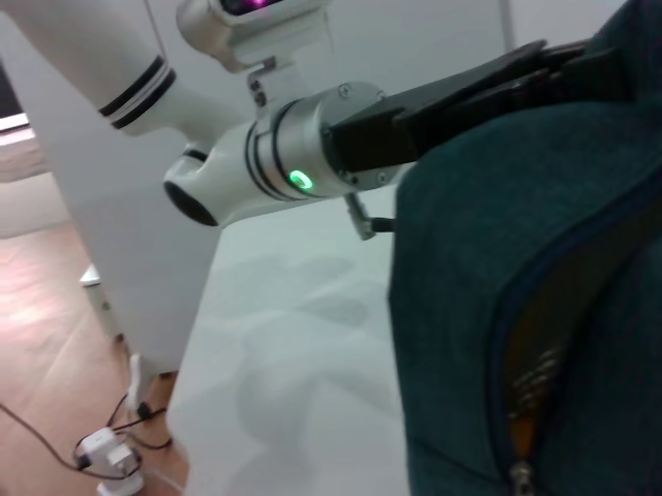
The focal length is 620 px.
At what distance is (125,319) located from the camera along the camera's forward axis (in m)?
1.741

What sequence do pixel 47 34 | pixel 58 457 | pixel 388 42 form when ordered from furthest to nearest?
pixel 58 457 → pixel 388 42 → pixel 47 34

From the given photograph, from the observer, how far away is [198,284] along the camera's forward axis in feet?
5.484

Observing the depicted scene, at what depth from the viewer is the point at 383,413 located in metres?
0.391

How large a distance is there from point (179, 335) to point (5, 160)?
12.392ft

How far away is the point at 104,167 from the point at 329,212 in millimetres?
967

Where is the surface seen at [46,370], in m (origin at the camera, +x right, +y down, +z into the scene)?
(-0.976, 0.402, 2.114)

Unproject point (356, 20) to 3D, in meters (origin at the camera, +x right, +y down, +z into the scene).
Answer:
(0.037, -0.469, 1.280)

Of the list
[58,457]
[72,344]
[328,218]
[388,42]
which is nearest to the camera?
[328,218]

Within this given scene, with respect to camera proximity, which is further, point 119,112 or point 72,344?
point 72,344

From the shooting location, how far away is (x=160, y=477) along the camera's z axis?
1.536 meters

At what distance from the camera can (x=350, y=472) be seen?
35.2cm

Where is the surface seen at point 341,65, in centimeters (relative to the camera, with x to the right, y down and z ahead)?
(0.8, -39.2, 133.0)

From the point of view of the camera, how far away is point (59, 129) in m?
1.471

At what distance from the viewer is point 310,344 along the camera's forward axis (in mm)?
478

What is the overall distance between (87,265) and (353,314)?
271.4 centimetres

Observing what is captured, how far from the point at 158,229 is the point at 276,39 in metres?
1.272

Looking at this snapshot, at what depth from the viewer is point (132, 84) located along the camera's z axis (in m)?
0.433

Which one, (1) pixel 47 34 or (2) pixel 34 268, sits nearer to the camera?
(1) pixel 47 34

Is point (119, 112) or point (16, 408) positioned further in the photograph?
point (16, 408)

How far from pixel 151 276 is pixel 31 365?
2.666ft

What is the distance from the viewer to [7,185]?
14.378ft

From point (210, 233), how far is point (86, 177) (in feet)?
1.054
